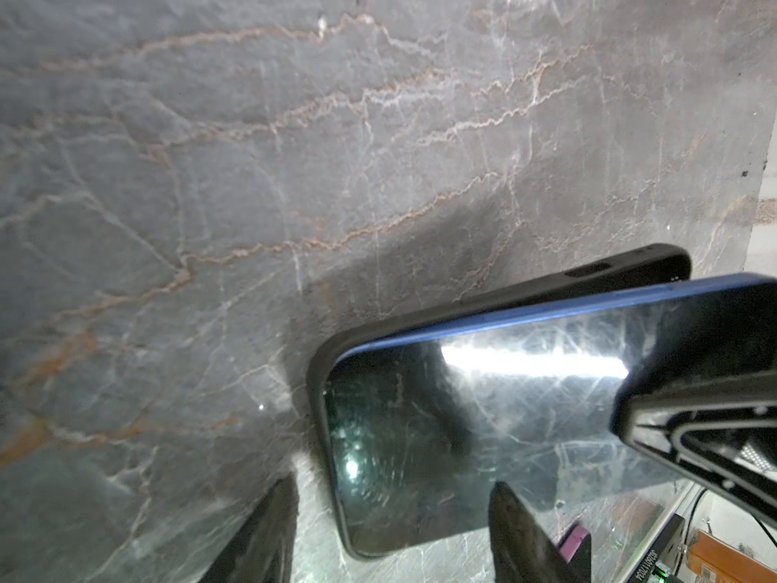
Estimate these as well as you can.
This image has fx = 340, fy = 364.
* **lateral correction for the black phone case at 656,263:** right
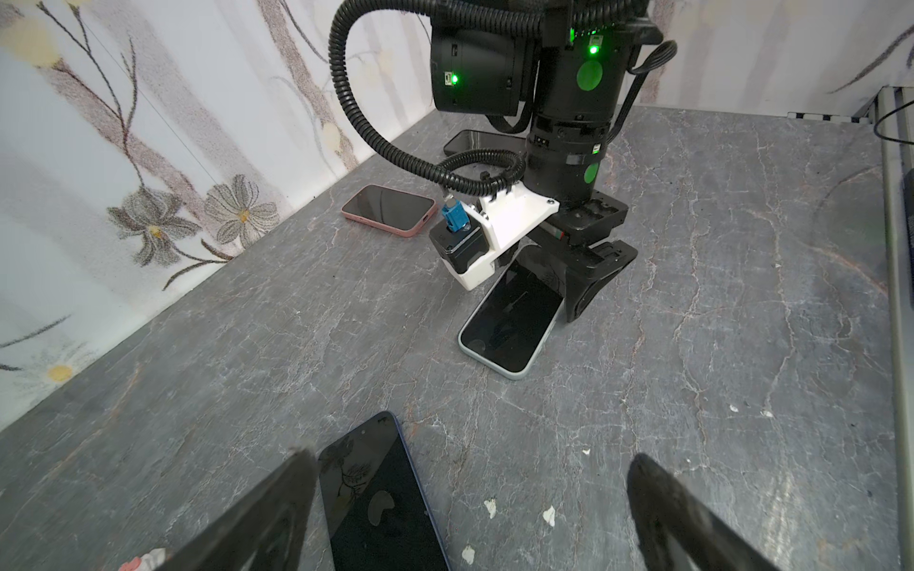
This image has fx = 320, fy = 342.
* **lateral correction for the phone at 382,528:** left
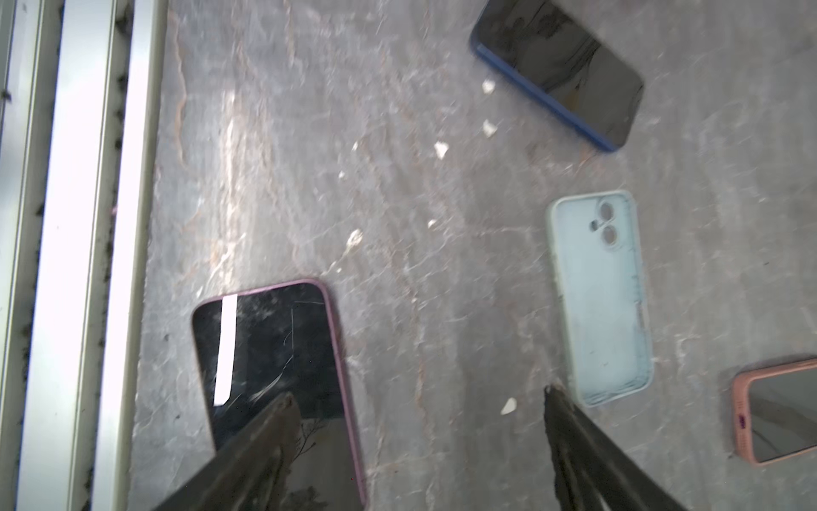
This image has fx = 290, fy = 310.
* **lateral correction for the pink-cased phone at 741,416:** right
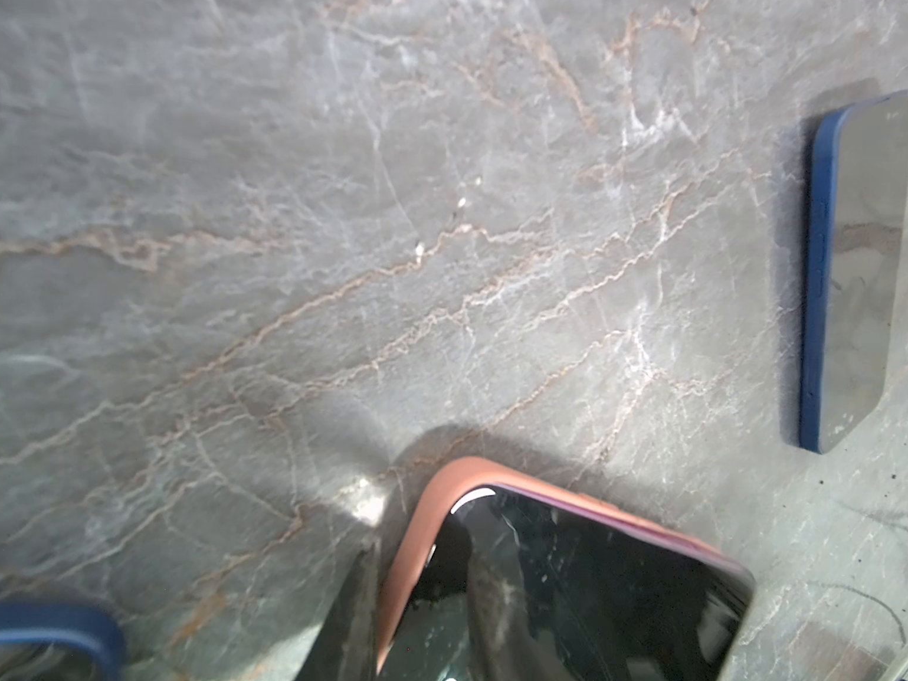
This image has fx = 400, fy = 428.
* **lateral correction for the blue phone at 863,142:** right
